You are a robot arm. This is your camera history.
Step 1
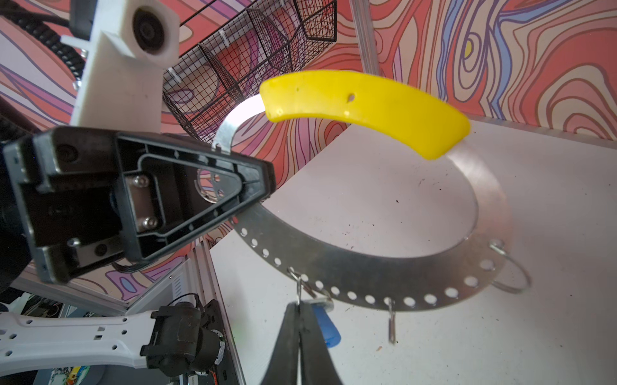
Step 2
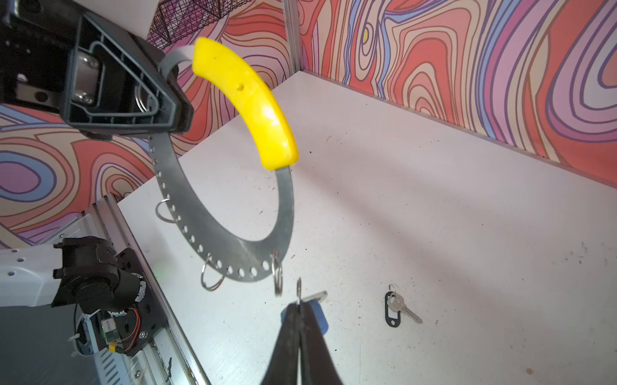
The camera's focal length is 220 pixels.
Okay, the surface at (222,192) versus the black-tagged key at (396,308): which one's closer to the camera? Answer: the black-tagged key at (396,308)
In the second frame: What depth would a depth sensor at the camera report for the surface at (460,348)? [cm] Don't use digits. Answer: thirty-one centimetres
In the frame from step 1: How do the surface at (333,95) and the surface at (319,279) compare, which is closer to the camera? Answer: the surface at (333,95)
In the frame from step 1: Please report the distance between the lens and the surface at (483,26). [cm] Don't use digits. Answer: forty-three centimetres
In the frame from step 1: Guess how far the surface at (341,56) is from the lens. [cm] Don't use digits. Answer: sixty-five centimetres
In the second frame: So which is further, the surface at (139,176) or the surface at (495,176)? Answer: the surface at (139,176)
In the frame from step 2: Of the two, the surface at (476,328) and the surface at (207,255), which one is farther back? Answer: the surface at (476,328)
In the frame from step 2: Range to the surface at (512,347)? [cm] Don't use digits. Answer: thirty centimetres
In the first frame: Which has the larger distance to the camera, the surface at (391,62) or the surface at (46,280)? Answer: the surface at (391,62)
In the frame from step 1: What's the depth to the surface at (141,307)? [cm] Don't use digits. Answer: sixty centimetres
